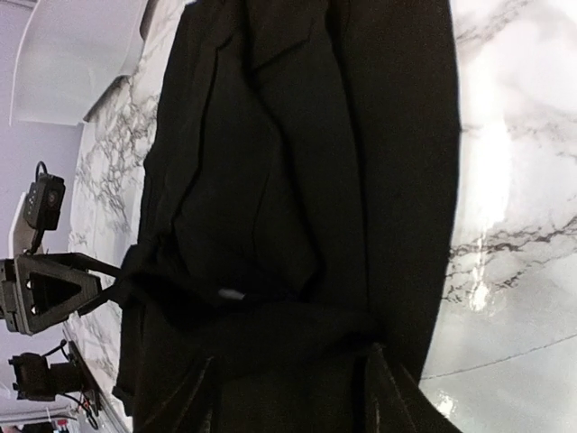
[request] Estimate the real-world distance between the spot at pixel (425, 139) and the spot at pixel (498, 111). A rough figure will do.
[reply] 4 centimeters
[request] Work out how far the spot at pixel (498, 111) is from the camera's viewpoint. A rough figure will do.
[reply] 10 centimeters
[request] Quick one: depth of the spot at pixel (98, 384)? A rough figure will do.
[reply] 40 centimeters
[request] Distance between the spot at pixel (493, 420) and the spot at pixel (293, 313) please
A rough figure will do.
[reply] 11 centimeters
[request] what depth is the spot at pixel (293, 313) at
A rough figure will do.
[reply] 14 centimeters
[request] Could you estimate how far the spot at pixel (395, 327) is from the camera? A rough figure will do.
[reply] 12 centimeters
[request] distance camera the spot at pixel (490, 88)
A rough figure will do.
[reply] 10 centimeters
[request] Say how far the spot at pixel (490, 88) is from the spot at pixel (98, 384). A rough figure will do.
[reply] 60 centimeters
